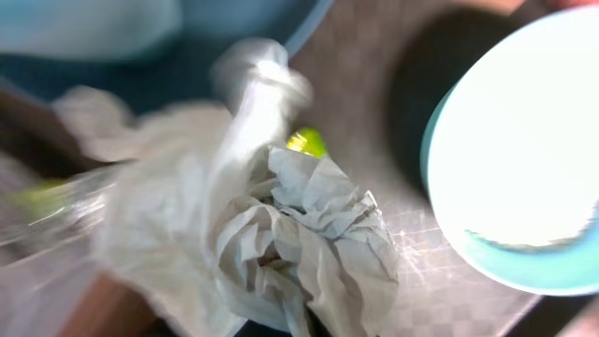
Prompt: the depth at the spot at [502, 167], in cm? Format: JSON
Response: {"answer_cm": 16.9}

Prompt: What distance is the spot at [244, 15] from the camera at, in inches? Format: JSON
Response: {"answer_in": 6.7}

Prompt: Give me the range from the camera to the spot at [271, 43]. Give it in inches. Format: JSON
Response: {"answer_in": 6.7}

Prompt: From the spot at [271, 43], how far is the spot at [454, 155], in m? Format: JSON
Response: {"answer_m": 0.120}

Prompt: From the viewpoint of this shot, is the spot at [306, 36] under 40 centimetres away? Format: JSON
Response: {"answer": true}

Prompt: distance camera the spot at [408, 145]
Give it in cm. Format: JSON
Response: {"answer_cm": 17.9}

